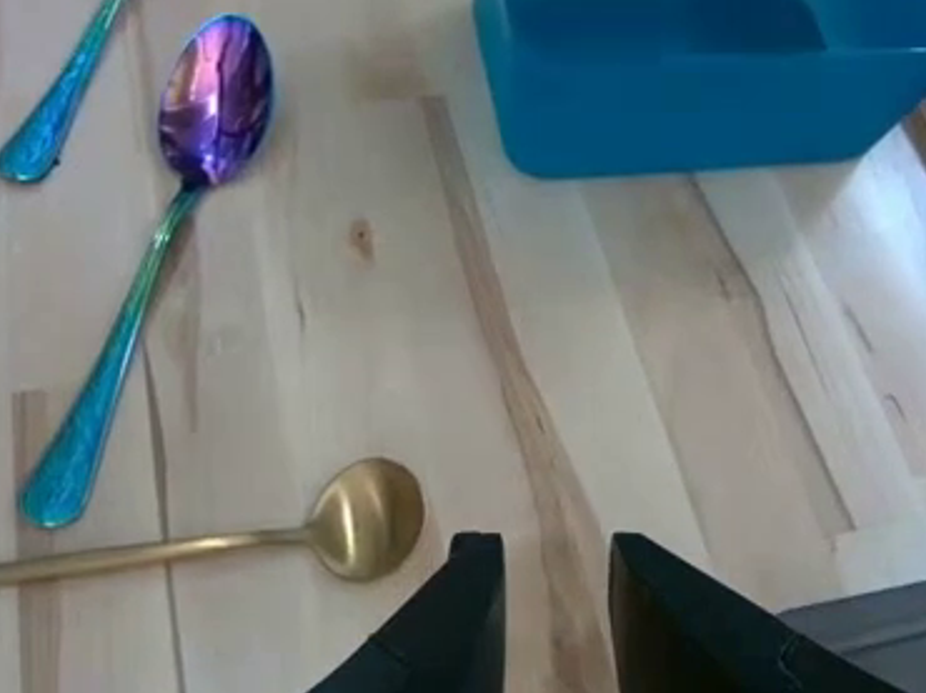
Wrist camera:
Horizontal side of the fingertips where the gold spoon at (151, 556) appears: left
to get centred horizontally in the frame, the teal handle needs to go right.
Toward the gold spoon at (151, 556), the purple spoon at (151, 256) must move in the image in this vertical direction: down.
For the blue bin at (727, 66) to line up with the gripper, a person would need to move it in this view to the left.
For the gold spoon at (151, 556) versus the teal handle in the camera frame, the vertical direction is down.
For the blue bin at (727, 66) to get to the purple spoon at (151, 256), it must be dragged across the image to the left.
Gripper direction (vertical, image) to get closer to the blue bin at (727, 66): up.
